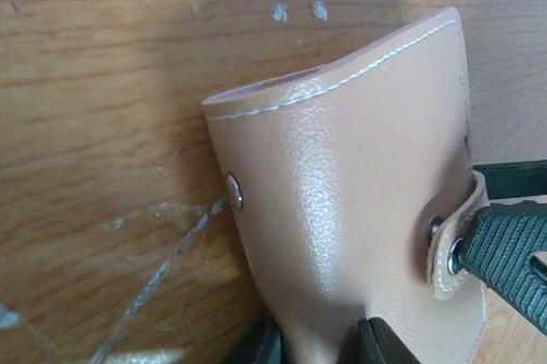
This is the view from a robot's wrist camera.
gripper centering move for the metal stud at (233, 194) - Left by 1.5 centimetres, up by 3.8 centimetres.
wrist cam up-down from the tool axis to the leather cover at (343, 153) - Up by 4.4 centimetres.
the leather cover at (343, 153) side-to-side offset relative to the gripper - Right by 0.5 centimetres.
